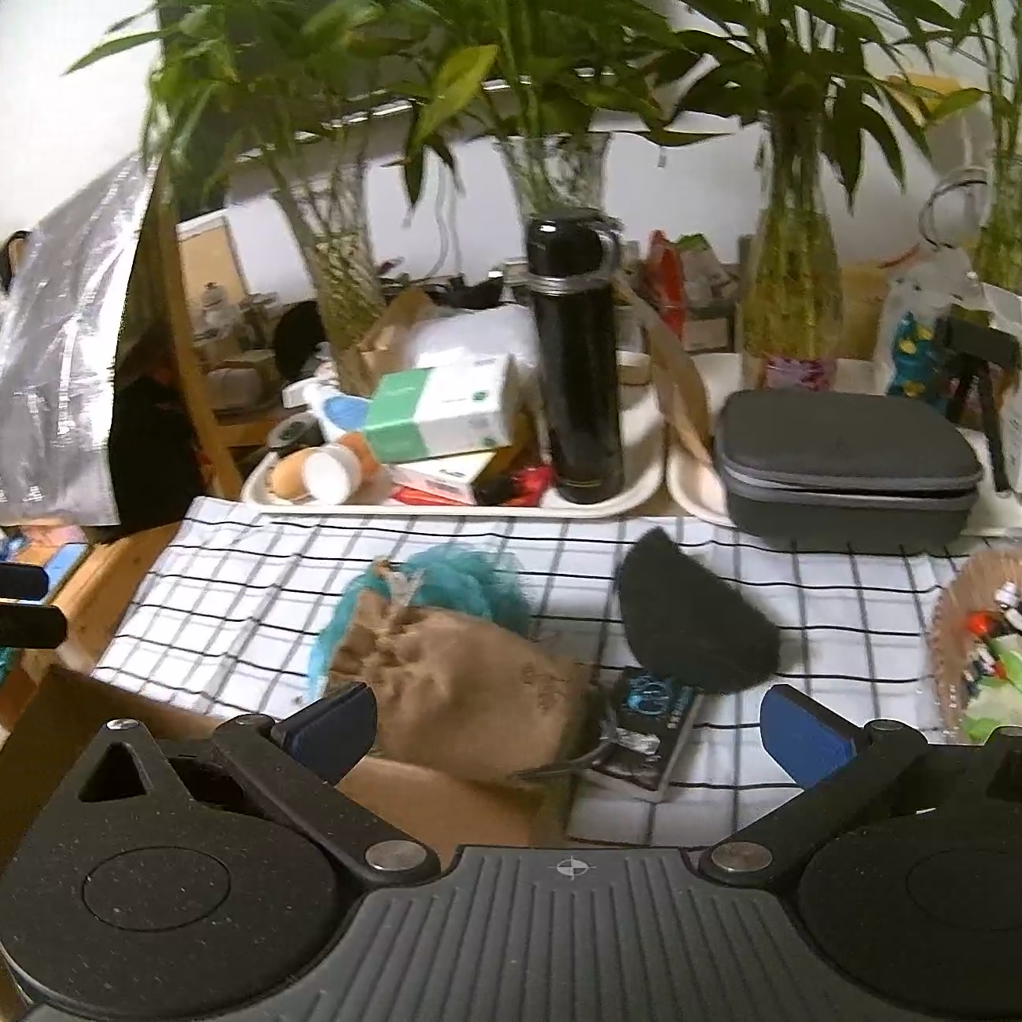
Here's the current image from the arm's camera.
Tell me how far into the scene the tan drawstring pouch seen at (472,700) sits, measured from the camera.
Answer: The tan drawstring pouch seen at (472,700) sits about 28.7 centimeters away.
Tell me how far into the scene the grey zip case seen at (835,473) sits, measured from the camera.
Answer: The grey zip case seen at (835,473) sits about 38.1 centimeters away.
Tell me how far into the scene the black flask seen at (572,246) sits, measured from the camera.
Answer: The black flask seen at (572,246) sits about 36.5 centimeters away.
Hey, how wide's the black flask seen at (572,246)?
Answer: About 5.7 centimeters.
